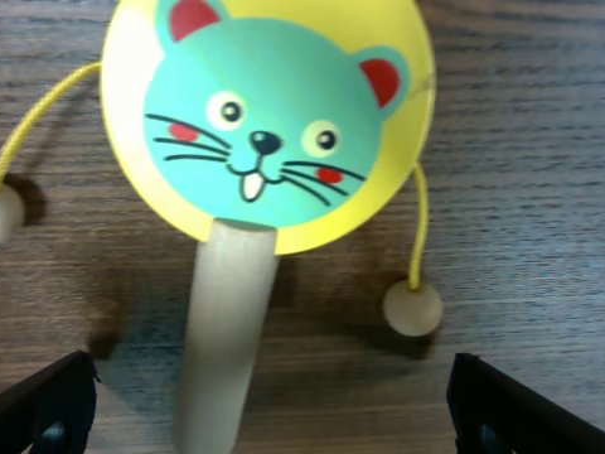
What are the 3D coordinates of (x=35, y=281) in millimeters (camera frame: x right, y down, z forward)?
(-59, 12, 86)

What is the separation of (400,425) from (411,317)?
0.160ft

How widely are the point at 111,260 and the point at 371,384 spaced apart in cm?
7.2

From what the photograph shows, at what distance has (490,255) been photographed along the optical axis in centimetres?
9.1

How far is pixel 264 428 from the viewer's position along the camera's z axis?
115 millimetres

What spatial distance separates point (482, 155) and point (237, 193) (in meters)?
0.05

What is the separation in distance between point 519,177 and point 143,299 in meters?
0.08

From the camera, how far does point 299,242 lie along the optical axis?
7.2 centimetres

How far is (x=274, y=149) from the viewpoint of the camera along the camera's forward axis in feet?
0.21

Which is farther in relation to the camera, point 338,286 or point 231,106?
point 338,286

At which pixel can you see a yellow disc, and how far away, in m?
(264,120), 0.063 m

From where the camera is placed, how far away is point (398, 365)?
0.10 metres

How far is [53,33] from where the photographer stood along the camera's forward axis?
6.4 cm

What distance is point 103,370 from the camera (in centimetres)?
10.0

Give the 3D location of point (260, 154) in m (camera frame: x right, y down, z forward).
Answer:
(-0.007, -0.012, 0.065)

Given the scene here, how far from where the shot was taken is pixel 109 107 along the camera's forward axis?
6.1cm

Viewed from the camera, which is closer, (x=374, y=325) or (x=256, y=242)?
(x=256, y=242)
